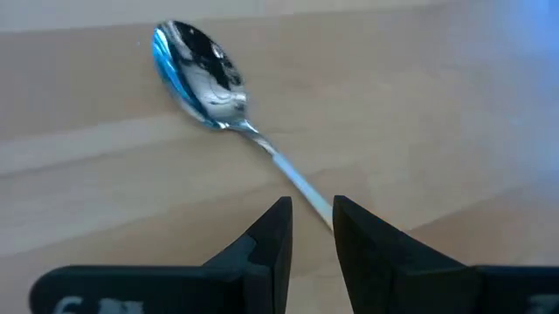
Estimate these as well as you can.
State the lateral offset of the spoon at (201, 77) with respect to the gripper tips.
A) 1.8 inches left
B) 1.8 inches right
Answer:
A
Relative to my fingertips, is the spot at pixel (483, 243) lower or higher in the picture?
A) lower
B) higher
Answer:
A
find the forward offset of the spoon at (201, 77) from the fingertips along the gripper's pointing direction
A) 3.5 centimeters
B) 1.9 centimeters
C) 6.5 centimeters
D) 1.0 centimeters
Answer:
A
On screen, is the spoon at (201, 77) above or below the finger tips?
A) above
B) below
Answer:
A
